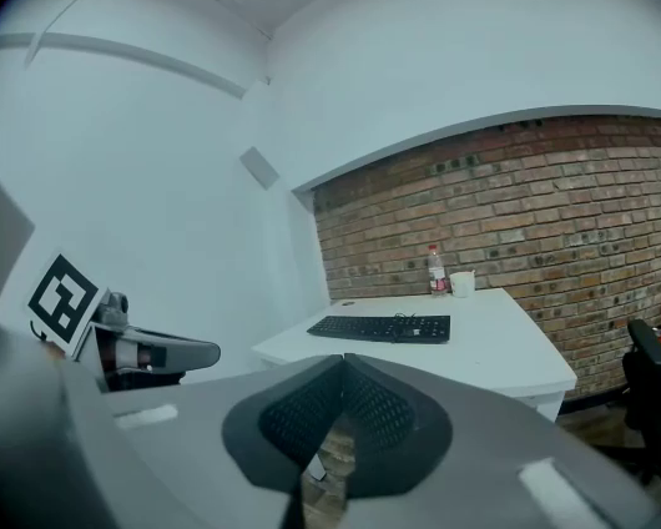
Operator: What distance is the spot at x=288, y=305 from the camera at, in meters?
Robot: I'd say 0.98 meters.
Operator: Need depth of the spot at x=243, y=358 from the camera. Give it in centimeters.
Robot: 78 centimeters, roughly.
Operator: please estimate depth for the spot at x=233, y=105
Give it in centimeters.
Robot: That's 85 centimeters.
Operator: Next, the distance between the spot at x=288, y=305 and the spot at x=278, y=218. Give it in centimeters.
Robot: It's about 46 centimeters.
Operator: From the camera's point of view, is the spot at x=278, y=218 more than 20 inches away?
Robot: Yes
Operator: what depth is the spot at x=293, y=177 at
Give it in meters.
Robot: 0.96 meters from the camera.
